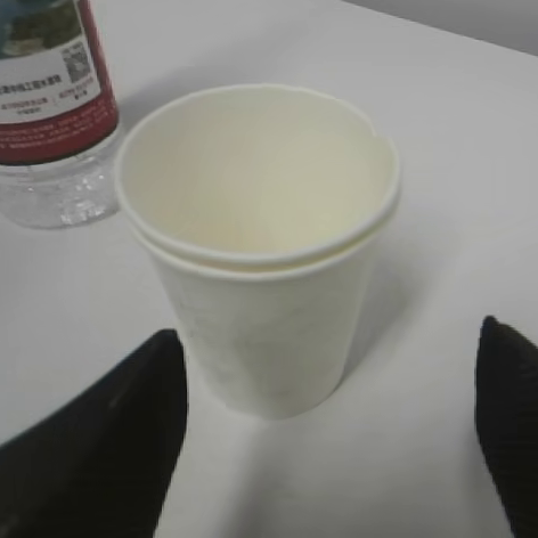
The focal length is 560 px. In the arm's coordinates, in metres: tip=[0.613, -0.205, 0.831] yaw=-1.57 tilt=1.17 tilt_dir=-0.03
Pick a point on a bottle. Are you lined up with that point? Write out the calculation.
Bottle: pixel (45, 119)
Going straight down, the gripper lands at: (314, 484)
Gap right in the picture ≈ -0.101 m
Gap up in the picture ≈ 0.111 m
Picture right, in the arm's axes = (cos(yaw), sin(yaw)) = (cos(-1.57), sin(-1.57)) = (0.001, -1.000)
Picture up, in the arm's axes = (-sin(yaw), cos(yaw)) = (1.000, 0.001)
Move = gap right × picture right + gap up × picture up = -0.101 × (0.001, -1.000) + 0.111 × (1.000, 0.001) = (0.111, 0.101) m
New position = tip + move = (0.613, -0.205) + (0.111, 0.101) = (0.724, -0.104) m
Length of the move = √(0.111² + 0.101²) = 0.150 m
Lined up (within 0.02 m)? 0.150 ≥ 0.02, so no
